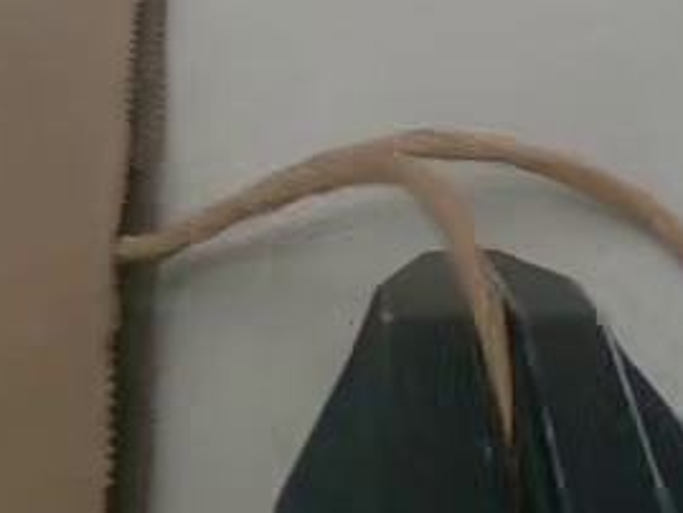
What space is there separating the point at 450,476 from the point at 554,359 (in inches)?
0.51

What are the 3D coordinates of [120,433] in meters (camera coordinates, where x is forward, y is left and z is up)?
(0.112, 0.024, -0.019)

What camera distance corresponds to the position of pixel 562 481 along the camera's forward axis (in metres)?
0.06

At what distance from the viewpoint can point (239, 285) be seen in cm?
11.2

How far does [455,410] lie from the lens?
0.07 m

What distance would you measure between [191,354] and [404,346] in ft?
0.14

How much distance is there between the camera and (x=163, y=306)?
4.54 inches

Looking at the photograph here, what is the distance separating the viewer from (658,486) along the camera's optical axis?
0.209ft

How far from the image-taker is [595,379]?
0.07m

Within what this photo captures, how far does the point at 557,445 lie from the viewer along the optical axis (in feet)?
0.21

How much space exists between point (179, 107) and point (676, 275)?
0.212ft

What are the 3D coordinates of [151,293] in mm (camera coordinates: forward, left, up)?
(117, 22, -4)

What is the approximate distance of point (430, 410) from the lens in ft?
0.22

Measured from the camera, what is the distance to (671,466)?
0.07 meters

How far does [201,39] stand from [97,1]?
1.8 centimetres

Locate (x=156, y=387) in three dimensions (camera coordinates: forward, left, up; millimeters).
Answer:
(111, 20, -14)
